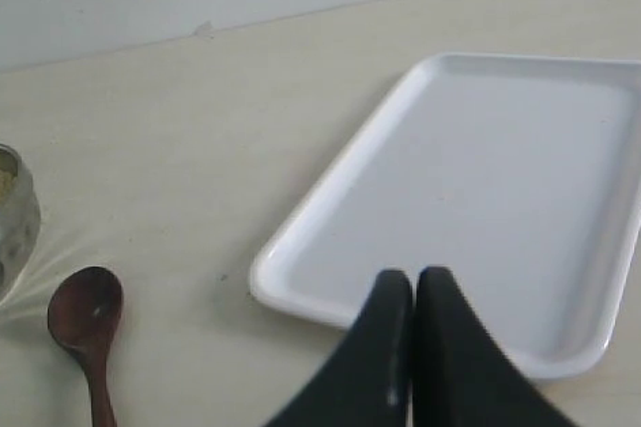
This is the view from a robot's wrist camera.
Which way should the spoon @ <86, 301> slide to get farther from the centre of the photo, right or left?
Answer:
left
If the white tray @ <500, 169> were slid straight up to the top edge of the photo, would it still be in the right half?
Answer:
yes
